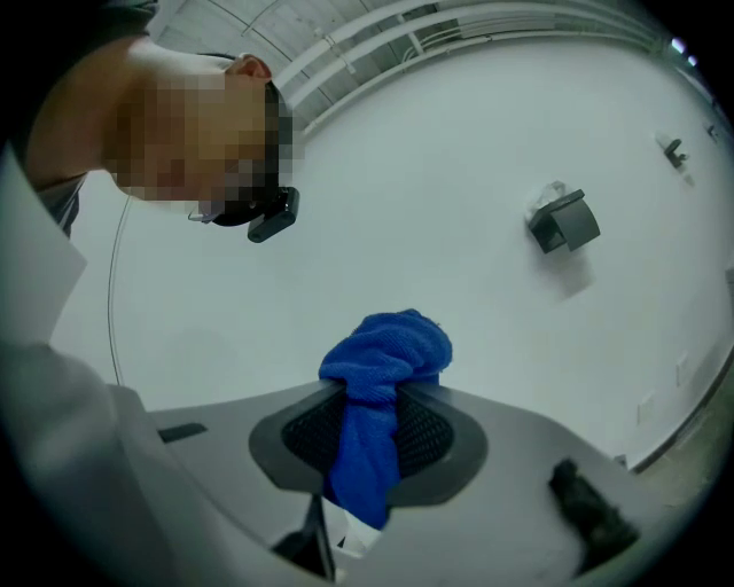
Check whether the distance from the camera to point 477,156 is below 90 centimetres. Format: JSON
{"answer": true}
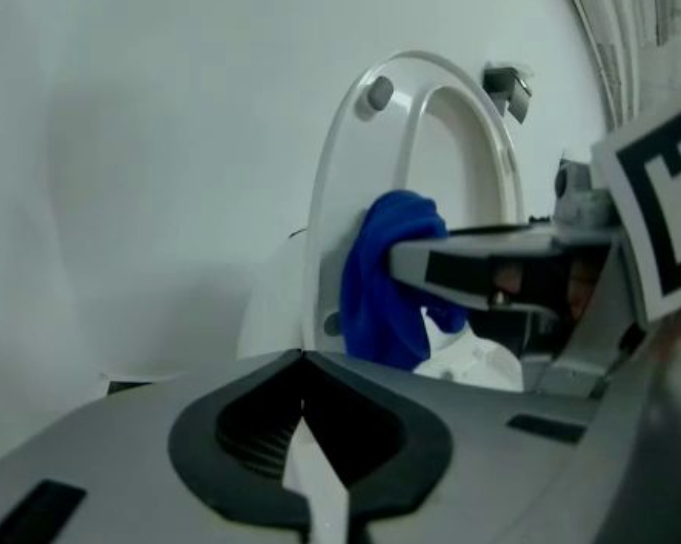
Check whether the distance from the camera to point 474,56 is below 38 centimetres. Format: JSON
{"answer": false}
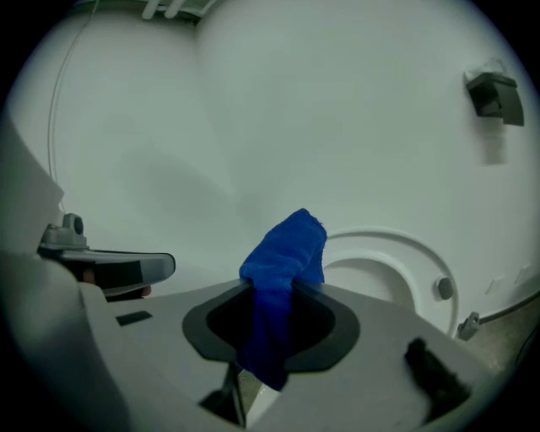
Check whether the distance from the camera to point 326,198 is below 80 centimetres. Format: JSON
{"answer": true}
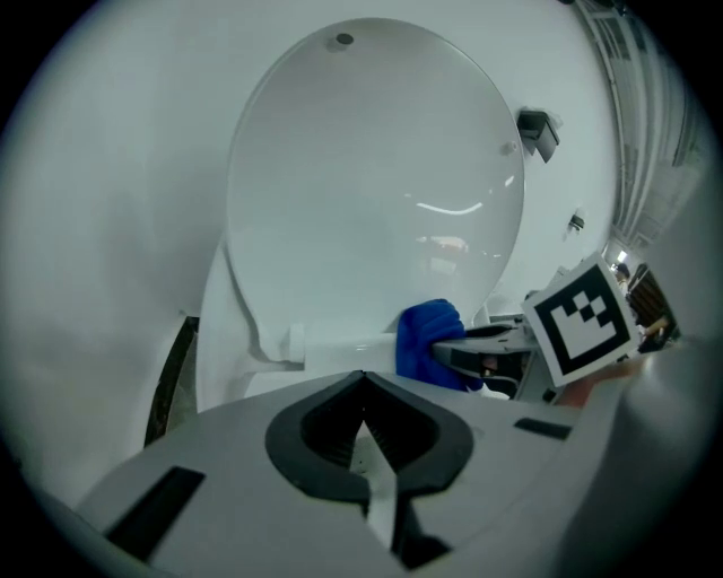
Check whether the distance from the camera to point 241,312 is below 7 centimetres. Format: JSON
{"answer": false}
